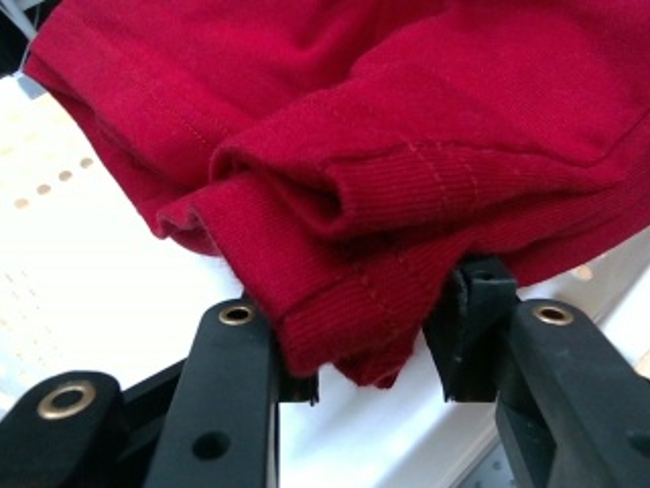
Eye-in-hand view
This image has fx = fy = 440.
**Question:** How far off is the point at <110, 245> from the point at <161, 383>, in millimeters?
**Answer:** roughly 213 mm

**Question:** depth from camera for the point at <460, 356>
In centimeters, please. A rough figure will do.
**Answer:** roughly 8 cm

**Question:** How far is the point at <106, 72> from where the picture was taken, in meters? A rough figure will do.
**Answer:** roughly 0.12 m

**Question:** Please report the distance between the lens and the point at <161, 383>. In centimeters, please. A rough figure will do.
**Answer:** roughly 7 cm

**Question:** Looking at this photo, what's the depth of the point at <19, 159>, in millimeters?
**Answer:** roughly 270 mm

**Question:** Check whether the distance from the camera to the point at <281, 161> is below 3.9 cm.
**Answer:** no

